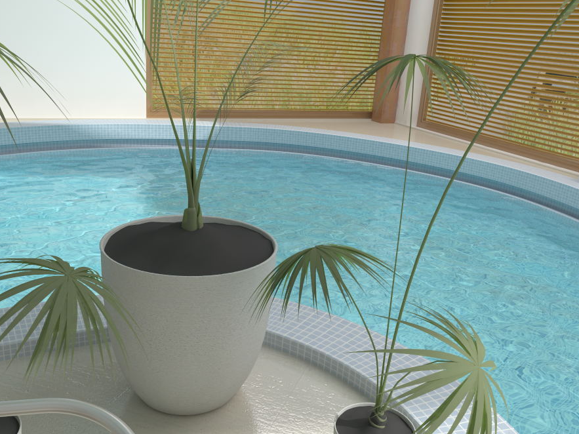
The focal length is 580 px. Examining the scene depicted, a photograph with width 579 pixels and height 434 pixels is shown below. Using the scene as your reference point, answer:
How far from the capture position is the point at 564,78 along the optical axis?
7.72 metres

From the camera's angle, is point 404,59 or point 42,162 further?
point 42,162

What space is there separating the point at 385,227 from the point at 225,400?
3448 mm

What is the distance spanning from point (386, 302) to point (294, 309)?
3.70 feet

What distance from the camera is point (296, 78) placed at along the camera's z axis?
15595 mm

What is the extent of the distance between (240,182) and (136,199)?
4.38 ft

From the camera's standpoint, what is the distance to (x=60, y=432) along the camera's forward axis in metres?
2.10

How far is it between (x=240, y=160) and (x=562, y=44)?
14.9ft

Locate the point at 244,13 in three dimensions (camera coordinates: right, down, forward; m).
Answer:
(-1.20, -5.39, 15.48)

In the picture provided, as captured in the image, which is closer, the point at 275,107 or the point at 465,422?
the point at 465,422

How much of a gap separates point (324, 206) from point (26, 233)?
9.17ft

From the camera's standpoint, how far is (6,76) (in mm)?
7717

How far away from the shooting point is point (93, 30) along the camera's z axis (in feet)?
26.3

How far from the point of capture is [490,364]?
1.42 meters

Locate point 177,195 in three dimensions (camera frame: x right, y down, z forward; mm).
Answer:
(-1150, -225, 5980)

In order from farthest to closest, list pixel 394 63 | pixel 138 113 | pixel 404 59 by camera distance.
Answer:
1. pixel 394 63
2. pixel 138 113
3. pixel 404 59

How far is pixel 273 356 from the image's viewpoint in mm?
2680

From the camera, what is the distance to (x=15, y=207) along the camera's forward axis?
17.2 feet

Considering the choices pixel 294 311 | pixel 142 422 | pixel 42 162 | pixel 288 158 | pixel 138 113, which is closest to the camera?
pixel 142 422

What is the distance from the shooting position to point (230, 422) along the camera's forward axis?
2.21 metres

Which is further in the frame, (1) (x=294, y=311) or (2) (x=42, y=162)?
(2) (x=42, y=162)

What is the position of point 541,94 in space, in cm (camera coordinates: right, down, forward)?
(593, -289, 1365)

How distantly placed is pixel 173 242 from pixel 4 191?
4.31 metres
